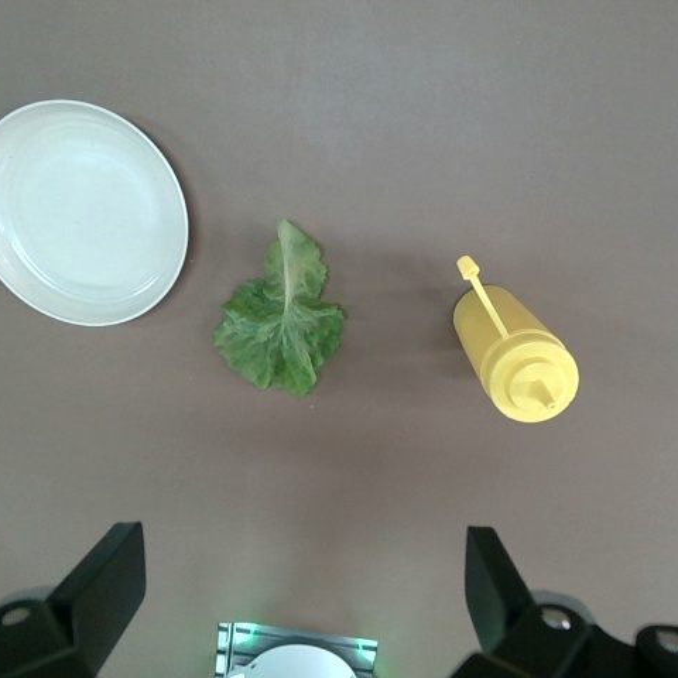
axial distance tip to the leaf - 36.4 centimeters.
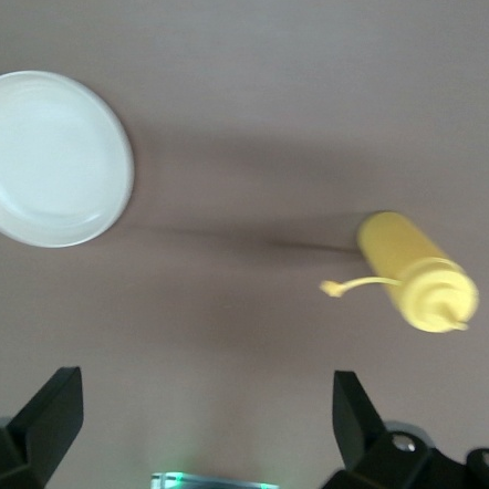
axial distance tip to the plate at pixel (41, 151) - 34.5 centimeters.
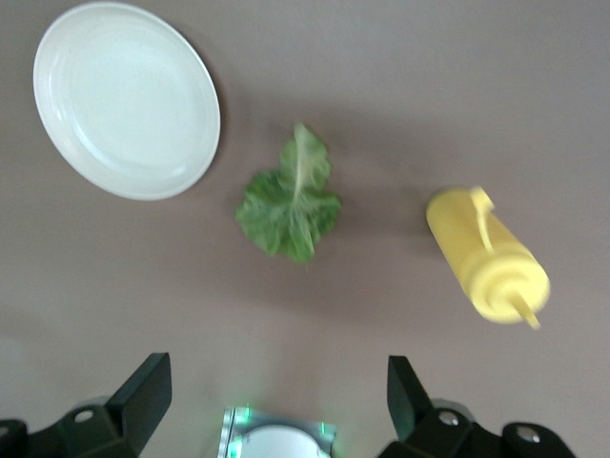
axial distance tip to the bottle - 13.1 centimeters.
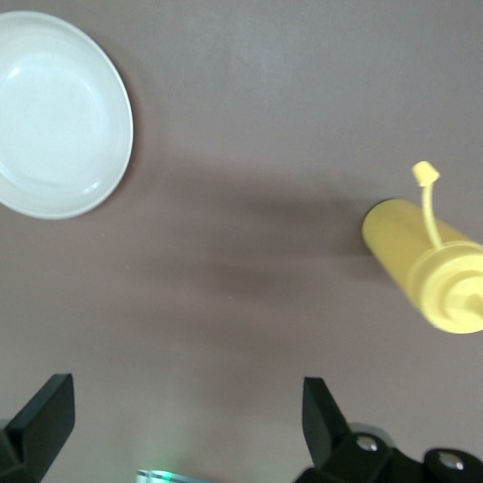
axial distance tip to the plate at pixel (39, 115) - 26.8 centimeters.
